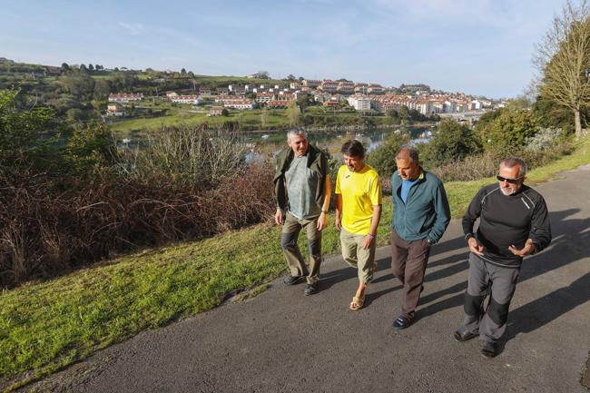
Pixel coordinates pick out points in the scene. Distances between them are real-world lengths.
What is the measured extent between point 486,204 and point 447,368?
1.33 m

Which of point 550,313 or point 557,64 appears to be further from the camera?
point 557,64

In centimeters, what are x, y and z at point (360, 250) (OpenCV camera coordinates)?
(67, 55, 319)

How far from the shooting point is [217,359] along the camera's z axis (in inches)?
104

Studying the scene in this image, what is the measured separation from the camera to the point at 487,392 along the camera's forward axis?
226 centimetres

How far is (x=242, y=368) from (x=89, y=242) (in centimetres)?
425

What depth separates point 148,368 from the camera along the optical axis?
2551mm

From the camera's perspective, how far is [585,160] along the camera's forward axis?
1230 centimetres

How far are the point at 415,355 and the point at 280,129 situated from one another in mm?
54801

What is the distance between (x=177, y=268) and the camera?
4.41 metres

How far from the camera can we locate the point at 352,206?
10.3ft

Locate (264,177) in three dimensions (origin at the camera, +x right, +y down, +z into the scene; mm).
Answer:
(-727, -456, 7535)

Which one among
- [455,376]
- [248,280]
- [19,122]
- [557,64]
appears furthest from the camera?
[557,64]

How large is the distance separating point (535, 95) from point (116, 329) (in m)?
36.8

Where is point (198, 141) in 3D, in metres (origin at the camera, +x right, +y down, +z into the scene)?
(-2.66, -1.53, 8.68)

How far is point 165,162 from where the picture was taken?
26.5 feet

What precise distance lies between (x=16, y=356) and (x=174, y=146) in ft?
21.0

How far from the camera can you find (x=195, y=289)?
3.68 metres

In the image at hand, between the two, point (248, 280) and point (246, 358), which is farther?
point (248, 280)

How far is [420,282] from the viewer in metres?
2.94

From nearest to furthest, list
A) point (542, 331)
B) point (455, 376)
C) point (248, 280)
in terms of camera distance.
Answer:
point (455, 376)
point (542, 331)
point (248, 280)

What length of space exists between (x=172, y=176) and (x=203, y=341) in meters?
5.26

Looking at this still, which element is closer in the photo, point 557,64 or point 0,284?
point 0,284
